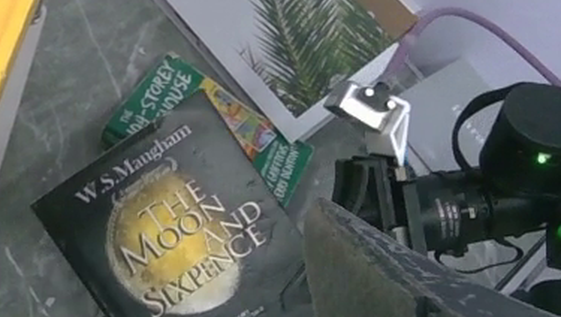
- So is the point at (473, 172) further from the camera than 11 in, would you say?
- yes
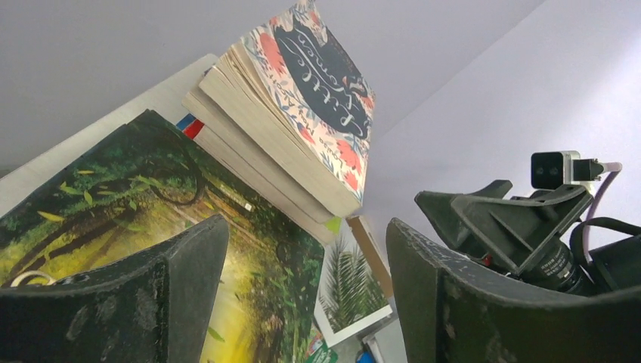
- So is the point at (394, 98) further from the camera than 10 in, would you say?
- yes
